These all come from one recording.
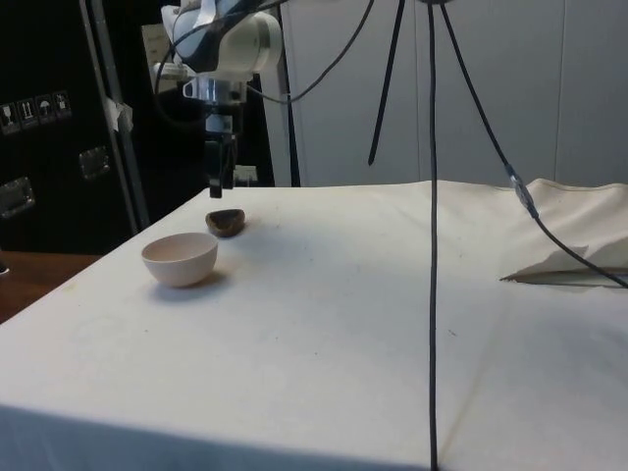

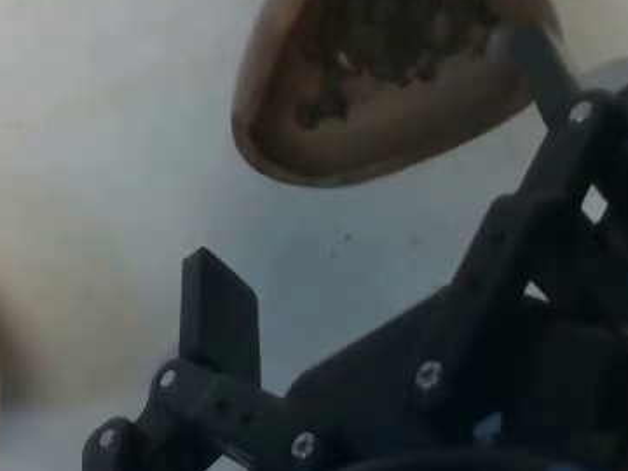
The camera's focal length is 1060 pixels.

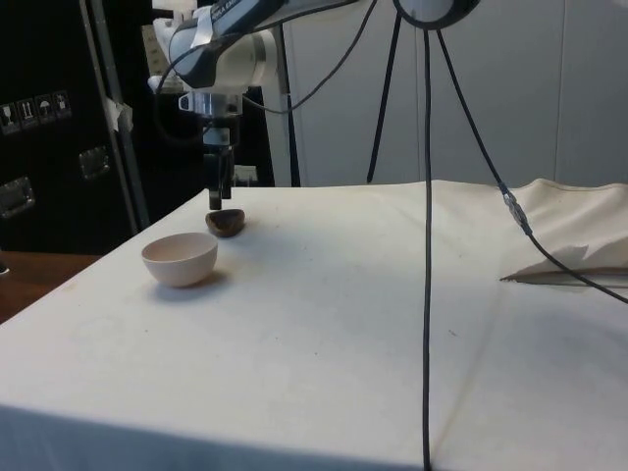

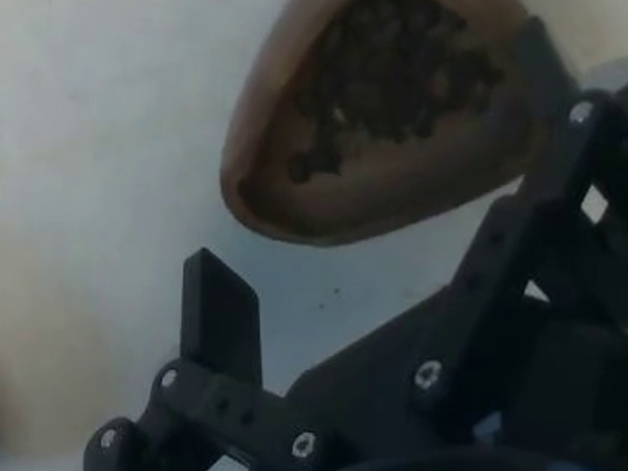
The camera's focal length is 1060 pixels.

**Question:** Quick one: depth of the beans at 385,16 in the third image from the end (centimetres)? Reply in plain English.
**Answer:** The camera sees the beans at 385,16 in the third image from the end at a depth of 30 cm.

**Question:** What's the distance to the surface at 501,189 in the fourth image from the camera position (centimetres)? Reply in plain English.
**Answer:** The surface at 501,189 in the fourth image sits 31 cm from the camera.

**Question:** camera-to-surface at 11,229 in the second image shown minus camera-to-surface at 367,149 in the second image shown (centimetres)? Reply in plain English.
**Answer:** The distance from the camera to the surface at 11,229 in the second image shown exceeds that to the surface at 367,149 in the second image shown by 5 cm.

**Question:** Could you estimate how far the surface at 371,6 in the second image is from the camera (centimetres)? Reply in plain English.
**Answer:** The estimated depth of the surface at 371,6 in the second image from the camera is 30 cm.

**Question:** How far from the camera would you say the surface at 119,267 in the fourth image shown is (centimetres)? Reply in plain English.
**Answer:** The picture puts the surface at 119,267 in the fourth image shown at a depth of 34 cm.

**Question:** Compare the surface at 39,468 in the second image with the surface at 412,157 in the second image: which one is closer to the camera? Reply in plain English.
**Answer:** The surface at 39,468 in the second image and the surface at 412,157 in the second image differ in depth, and the closer of them is the surface at 412,157 in the second image.

